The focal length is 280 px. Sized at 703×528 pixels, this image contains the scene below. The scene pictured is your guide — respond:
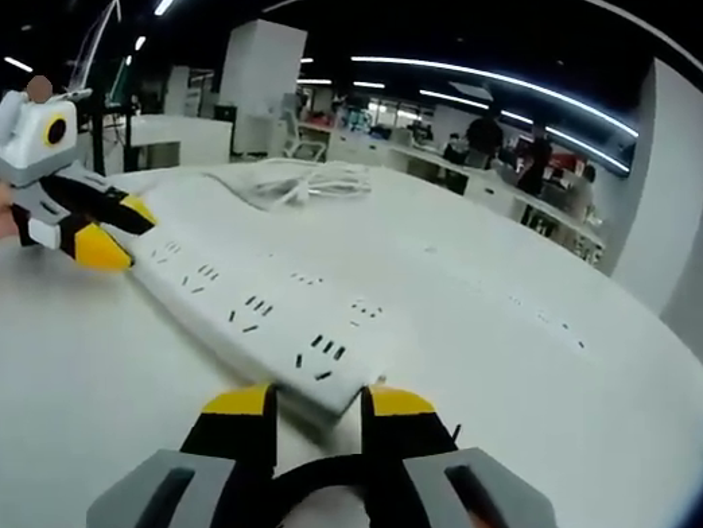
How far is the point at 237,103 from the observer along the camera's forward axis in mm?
3524

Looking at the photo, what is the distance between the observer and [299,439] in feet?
0.387

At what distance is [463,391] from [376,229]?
0.879ft

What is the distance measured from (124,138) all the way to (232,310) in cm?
183.1

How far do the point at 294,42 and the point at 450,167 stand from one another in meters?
3.381

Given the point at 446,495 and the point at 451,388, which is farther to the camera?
the point at 451,388

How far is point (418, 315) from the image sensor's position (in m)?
0.236

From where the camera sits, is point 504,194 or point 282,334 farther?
point 504,194

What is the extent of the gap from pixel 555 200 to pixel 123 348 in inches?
136.91

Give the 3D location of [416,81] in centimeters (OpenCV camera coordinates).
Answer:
(123.5, -318.5, 419.0)

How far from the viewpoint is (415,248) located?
0.372m

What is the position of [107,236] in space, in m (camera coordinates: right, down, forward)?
(-0.178, -0.021, 0.152)

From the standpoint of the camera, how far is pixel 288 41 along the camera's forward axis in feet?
11.187

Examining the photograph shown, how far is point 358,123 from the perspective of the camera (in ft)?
13.314

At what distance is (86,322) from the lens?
0.418 feet

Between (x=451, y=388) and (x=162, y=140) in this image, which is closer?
(x=451, y=388)

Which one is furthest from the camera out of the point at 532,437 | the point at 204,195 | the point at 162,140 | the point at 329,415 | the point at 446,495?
the point at 162,140

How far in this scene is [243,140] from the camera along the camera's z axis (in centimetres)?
374.7

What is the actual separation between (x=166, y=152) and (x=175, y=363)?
1997 millimetres

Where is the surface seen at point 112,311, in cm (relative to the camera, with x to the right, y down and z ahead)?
(-16.5, 3.4, 14.6)

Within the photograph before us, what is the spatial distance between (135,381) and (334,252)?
0.230 meters

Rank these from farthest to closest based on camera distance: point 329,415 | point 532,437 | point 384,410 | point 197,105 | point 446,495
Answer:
point 197,105 → point 532,437 → point 329,415 → point 384,410 → point 446,495

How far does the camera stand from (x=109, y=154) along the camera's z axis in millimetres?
1175
